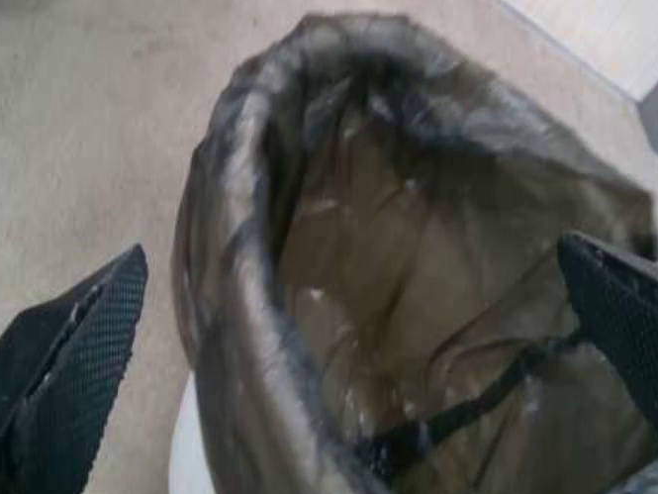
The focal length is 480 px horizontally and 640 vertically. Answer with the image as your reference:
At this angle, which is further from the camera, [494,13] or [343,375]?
[494,13]

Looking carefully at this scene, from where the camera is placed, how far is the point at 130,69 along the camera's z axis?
19.98 inches

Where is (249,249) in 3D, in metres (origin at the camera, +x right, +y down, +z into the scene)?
(-0.029, 0.001, 0.175)

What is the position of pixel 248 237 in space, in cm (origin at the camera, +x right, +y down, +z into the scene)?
(-3.0, -0.3, 17.8)

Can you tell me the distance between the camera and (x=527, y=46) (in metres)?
1.091

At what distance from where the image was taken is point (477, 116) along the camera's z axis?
298mm

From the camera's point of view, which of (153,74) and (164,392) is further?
(153,74)

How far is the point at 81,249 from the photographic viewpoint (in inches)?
15.68

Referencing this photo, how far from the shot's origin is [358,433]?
0.433m

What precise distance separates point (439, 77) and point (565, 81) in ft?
3.127

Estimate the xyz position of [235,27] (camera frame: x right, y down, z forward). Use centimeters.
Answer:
(-12.4, -21.5, 62.5)

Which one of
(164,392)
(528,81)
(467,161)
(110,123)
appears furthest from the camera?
(528,81)

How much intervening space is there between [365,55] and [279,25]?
45.0 cm

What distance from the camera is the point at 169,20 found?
1.871 ft

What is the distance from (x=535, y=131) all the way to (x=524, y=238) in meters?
0.054

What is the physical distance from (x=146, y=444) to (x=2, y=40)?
0.330 metres

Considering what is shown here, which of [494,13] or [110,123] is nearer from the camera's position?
[110,123]

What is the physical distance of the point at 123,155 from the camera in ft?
1.499

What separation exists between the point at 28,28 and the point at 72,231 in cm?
18.9

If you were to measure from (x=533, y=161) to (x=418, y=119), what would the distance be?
7.1 centimetres

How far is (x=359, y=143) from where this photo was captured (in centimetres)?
31.9

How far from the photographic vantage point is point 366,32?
26.7 centimetres

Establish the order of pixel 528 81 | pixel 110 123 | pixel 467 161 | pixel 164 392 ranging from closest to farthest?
pixel 467 161
pixel 164 392
pixel 110 123
pixel 528 81
